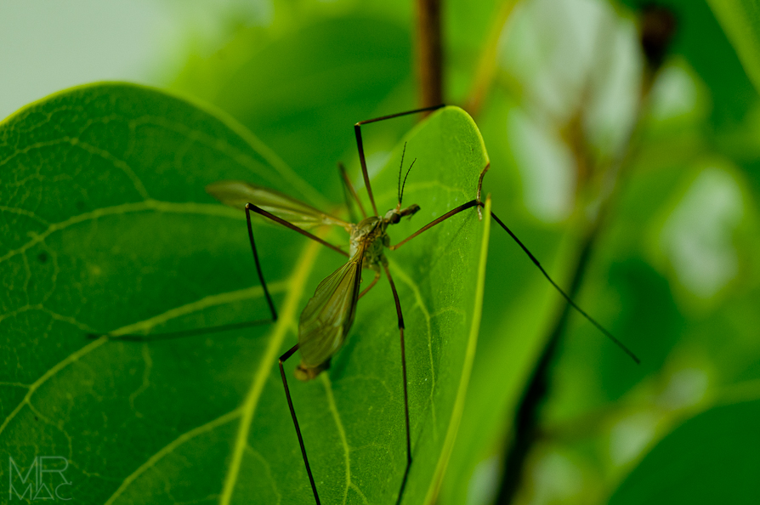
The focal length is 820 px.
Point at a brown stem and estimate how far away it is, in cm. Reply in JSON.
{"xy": [581, 266], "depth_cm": 15.4}
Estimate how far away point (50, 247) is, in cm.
11.3
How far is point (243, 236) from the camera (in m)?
0.13
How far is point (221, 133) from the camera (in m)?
0.13
